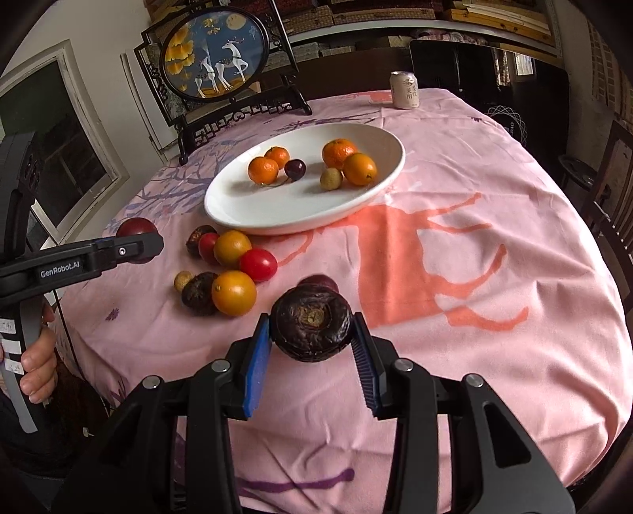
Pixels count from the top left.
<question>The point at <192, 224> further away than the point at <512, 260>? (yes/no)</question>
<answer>yes</answer>
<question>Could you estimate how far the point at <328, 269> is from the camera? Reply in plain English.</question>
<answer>Maybe 20.2 cm.</answer>
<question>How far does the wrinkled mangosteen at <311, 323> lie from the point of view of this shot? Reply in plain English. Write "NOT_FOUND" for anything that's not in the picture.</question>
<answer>11.0 cm, roughly.</answer>
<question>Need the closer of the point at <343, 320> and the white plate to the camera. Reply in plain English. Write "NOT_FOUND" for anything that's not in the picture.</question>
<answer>The point at <343, 320>.</answer>
